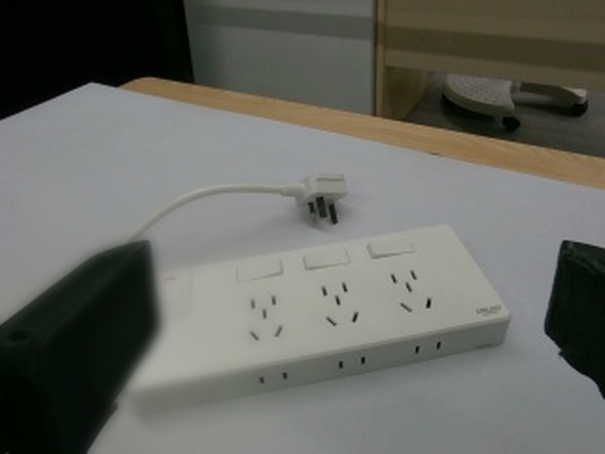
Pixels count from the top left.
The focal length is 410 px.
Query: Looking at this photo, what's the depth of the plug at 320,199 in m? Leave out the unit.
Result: 0.326
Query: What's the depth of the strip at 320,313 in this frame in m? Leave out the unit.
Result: 0.236
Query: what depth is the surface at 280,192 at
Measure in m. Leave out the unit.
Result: 0.319
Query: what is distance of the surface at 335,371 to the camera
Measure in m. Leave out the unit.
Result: 0.226
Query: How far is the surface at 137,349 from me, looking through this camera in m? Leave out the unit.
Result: 0.082
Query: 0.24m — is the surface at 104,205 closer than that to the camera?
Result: No.
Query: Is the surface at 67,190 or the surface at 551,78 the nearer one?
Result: surface at 67,190
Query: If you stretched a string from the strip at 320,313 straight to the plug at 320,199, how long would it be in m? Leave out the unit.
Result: 0.115
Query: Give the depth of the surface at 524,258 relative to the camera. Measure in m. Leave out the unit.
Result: 0.288
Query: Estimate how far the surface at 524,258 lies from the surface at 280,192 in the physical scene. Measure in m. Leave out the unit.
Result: 0.185
